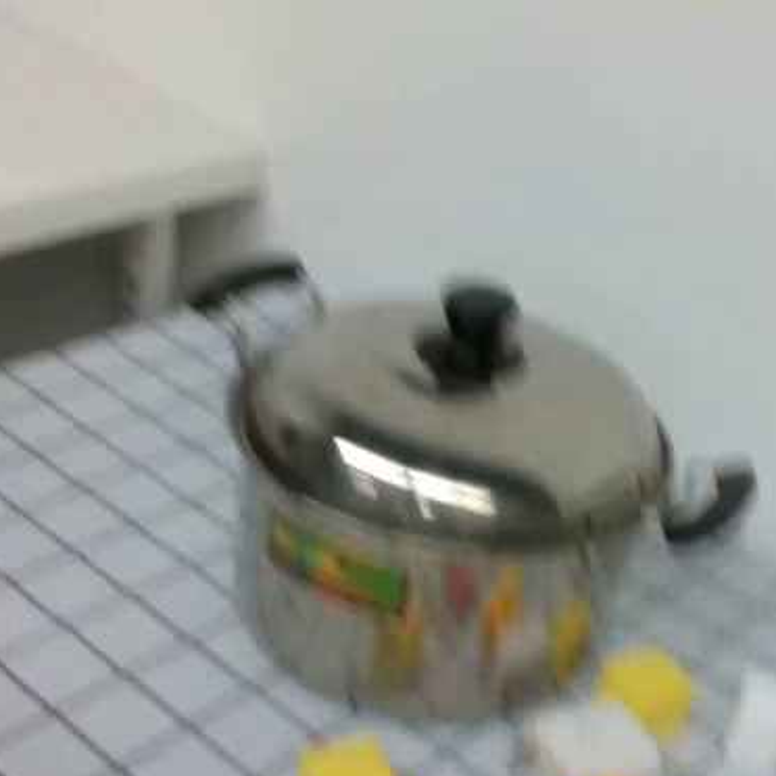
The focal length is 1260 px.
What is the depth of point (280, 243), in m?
1.05
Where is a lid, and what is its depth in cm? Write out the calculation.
Pixel: (455, 418)
Edges: (247, 411), (649, 411)
Size in pixels = 649 - 247 = 402 px
Actual size ≈ 20.0 cm
Depth = focal length · actual size / size in pixels = 1260 · 20.0 / 402 = 62.7 cm
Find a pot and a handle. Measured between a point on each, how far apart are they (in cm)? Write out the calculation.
Pot: at (455, 478), depth ≈ 56.0 cm
Handle: at (735, 480), depth ≈ 63.6 cm
Difference across the image ≈ 13.7 cm
Depth difference = 63.6 - 56.0 = 7.6 cm
Distance = √(difference across the image² + depth difference²) = √(13.7² + 7.6²) = 15.7 cm
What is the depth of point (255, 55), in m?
0.99
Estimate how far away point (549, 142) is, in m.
0.85
